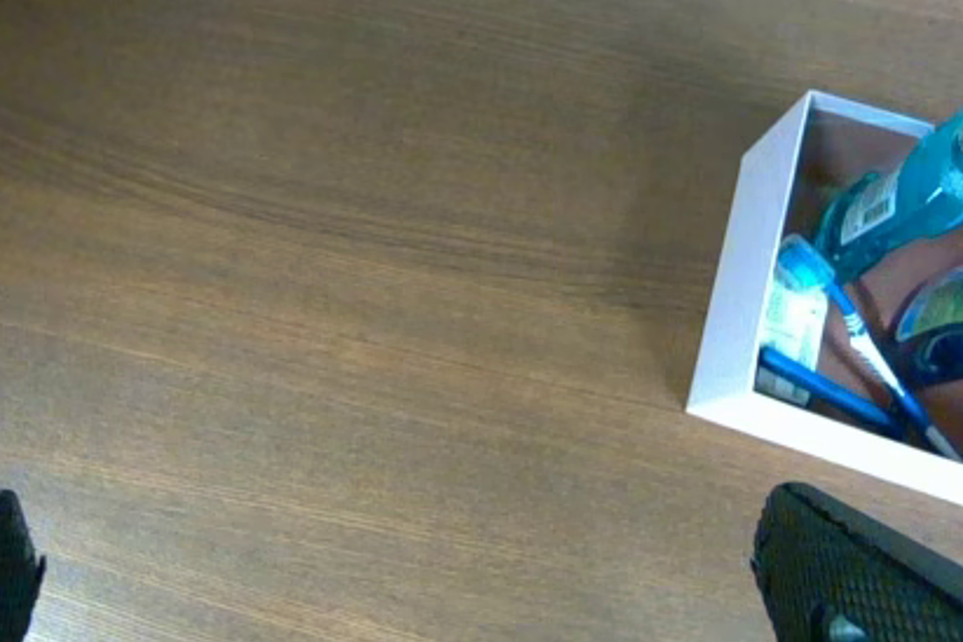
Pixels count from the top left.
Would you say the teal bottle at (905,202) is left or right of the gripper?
Right for the teal bottle at (905,202).
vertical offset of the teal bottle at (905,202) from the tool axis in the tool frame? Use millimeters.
Go 81 mm down.
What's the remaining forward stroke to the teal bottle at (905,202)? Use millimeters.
Something like 314 mm.
